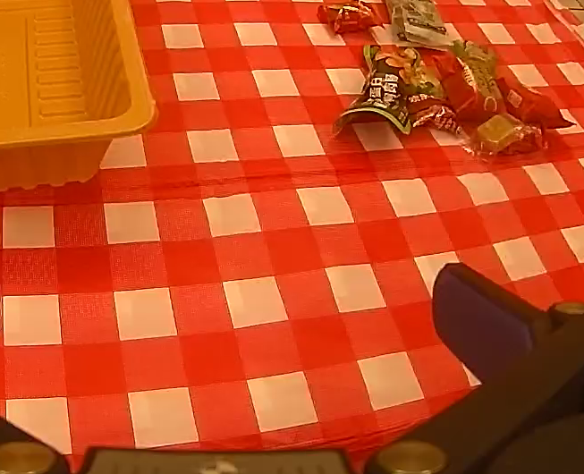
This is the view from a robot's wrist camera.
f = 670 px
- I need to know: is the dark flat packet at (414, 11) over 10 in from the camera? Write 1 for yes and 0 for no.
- 1
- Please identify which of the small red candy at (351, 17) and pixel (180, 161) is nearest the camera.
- pixel (180, 161)
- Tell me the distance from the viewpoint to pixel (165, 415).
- about 11.6 in
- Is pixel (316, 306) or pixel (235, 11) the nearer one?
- pixel (316, 306)
